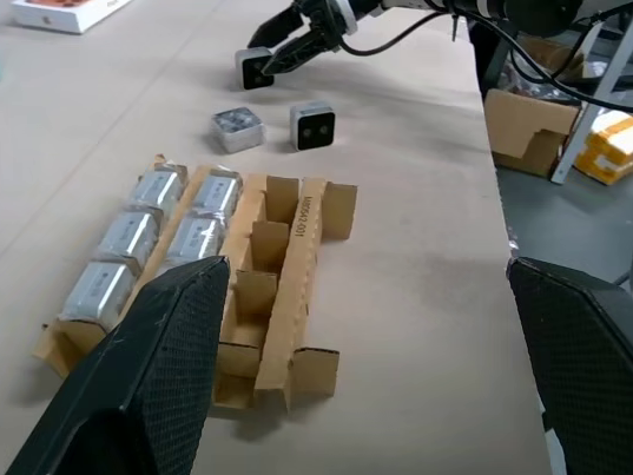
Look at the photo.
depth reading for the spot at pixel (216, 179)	33.9 cm.
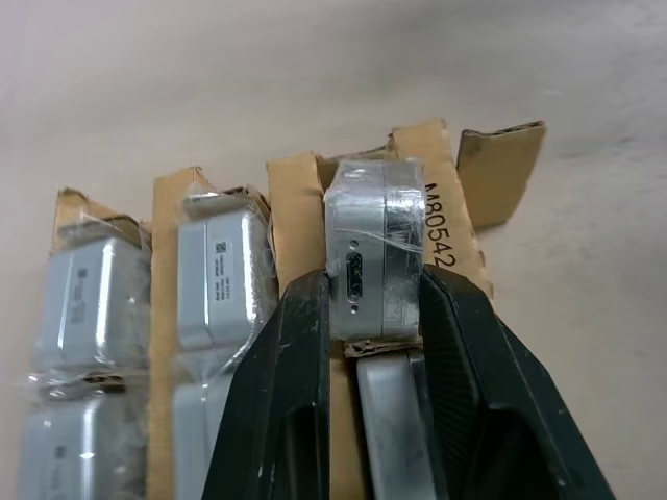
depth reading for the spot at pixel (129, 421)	12.0 cm.
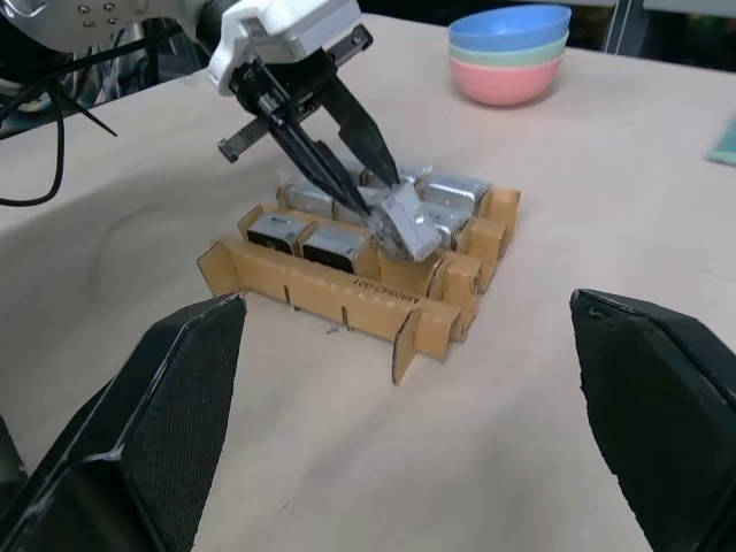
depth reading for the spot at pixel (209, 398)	7.9 cm.
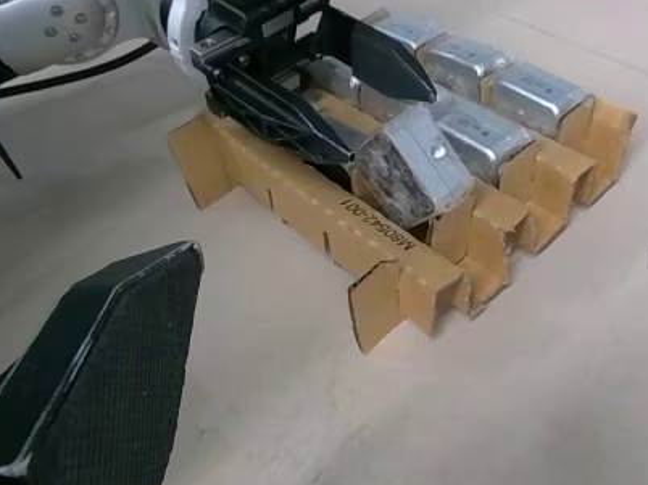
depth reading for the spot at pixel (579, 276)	28.5 cm.
